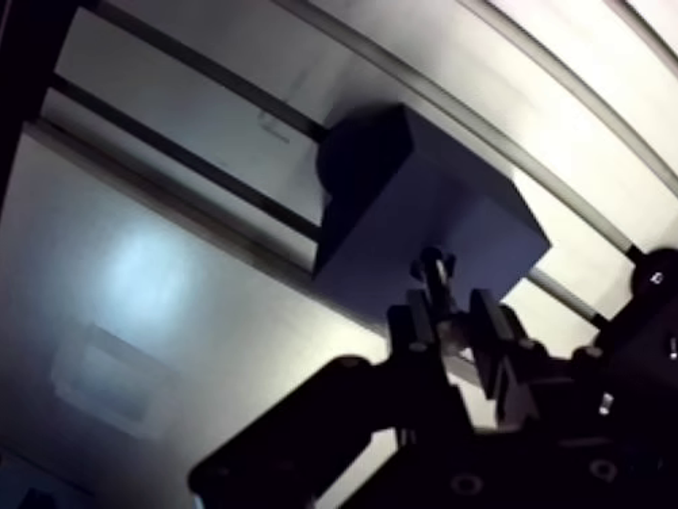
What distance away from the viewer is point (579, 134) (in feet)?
0.824

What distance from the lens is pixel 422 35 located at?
0.232 metres

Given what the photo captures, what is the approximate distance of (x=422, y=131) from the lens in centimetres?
22.0

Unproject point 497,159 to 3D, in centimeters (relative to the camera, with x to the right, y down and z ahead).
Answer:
(8.3, -5.0, 26.1)

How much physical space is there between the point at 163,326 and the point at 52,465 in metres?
0.246

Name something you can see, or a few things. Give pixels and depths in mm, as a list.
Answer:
- dark bolt [433,274]: 197 mm
- block [425,224]: 205 mm

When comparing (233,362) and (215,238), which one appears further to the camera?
(233,362)

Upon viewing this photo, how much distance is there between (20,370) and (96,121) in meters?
0.219

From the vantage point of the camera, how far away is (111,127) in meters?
0.262

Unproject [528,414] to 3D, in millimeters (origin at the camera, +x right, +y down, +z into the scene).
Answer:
(43, 36, 108)

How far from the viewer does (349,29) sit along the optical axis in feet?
0.778

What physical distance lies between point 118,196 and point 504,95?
21.2 cm

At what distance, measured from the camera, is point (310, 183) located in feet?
0.898

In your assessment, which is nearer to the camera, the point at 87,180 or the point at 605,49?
the point at 605,49

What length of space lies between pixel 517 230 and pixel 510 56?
94 mm

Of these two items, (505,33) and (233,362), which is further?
(233,362)

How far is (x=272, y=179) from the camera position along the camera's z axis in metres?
0.273

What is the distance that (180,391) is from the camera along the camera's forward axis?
34.4 centimetres
